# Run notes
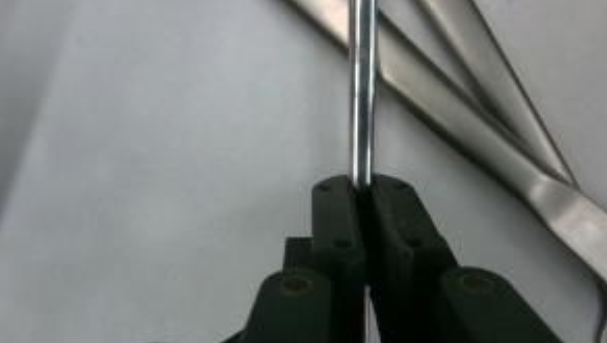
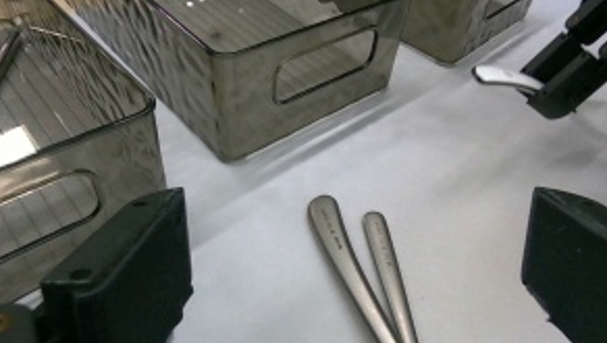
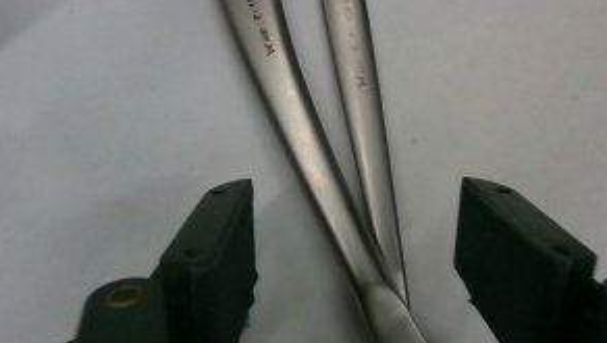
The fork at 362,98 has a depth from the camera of 13.1 cm.
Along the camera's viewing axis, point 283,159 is 12.8 cm out.
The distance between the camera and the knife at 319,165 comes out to 12.2 cm.
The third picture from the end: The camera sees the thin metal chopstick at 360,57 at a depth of 9.5 cm.
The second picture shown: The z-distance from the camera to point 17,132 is 28.2 cm.
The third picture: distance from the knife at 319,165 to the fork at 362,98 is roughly 2.5 cm
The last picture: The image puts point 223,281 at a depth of 7.0 cm.
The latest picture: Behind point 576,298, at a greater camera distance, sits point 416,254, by 6.0 cm.
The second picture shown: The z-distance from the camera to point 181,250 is 9.3 cm.
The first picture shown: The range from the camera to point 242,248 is 11.2 cm.
